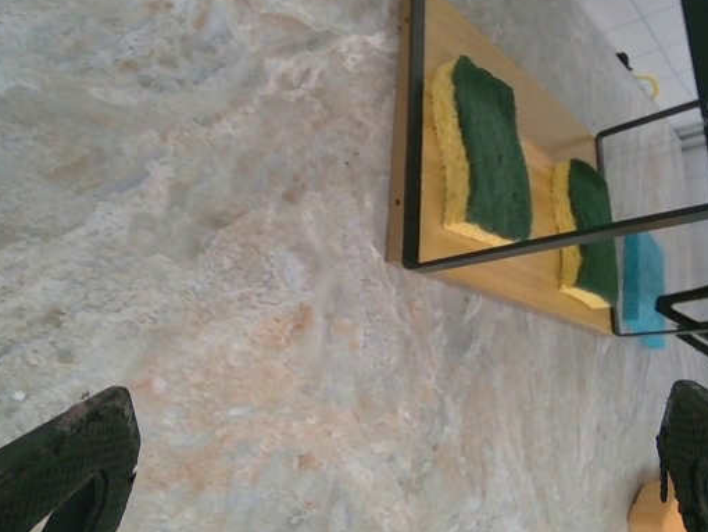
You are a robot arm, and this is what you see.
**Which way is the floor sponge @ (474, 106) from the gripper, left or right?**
Right.

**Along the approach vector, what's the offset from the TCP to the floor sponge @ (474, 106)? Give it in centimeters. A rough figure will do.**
27 cm.

